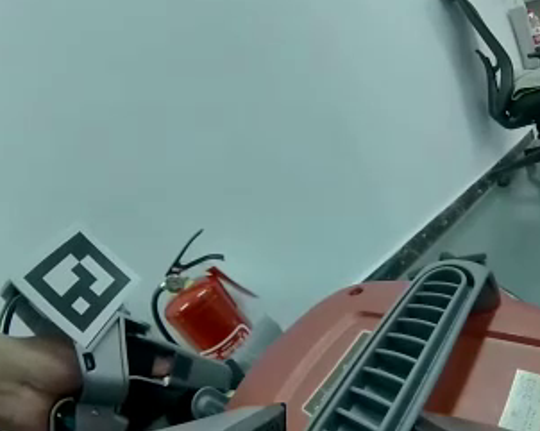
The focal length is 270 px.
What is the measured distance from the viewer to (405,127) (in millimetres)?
869

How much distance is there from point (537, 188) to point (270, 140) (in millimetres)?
1231

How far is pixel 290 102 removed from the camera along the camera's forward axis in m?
0.70

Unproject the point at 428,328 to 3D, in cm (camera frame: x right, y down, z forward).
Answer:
(6.2, 4.4, 8.7)

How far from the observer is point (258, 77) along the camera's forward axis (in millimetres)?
669

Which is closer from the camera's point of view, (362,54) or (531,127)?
(362,54)

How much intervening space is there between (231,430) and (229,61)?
72.3cm

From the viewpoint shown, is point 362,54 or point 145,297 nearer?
point 145,297

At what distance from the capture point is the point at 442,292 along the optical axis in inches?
3.86

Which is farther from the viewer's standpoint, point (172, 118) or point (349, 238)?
point (349, 238)

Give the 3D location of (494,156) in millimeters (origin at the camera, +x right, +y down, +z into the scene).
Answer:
(1177, -388, 1161)

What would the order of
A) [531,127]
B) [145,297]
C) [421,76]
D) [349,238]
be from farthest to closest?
1. [531,127]
2. [421,76]
3. [349,238]
4. [145,297]

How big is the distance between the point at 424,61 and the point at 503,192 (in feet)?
2.41

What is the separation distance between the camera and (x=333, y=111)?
0.75 metres

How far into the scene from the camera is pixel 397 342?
0.295 ft

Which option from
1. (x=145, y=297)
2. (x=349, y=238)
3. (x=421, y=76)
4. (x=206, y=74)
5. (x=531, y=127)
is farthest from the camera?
(x=531, y=127)

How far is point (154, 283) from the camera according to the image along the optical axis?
568 mm

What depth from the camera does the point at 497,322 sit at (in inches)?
3.59

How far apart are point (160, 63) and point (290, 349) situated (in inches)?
25.69

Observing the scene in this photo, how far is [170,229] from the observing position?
58.9 centimetres

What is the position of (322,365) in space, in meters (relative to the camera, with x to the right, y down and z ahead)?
(0.026, 0.082, 0.131)

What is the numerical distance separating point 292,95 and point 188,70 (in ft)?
0.85

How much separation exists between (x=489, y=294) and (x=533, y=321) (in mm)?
26
